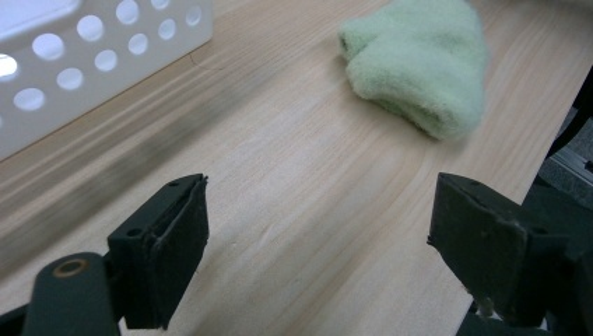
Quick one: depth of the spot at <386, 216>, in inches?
Roughly 5.4 in.
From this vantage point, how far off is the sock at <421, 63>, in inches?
It's roughly 5.9 in from the lens.
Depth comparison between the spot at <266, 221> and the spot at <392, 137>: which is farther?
The spot at <392, 137> is the more distant one.
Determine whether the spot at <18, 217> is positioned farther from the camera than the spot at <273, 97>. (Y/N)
N.
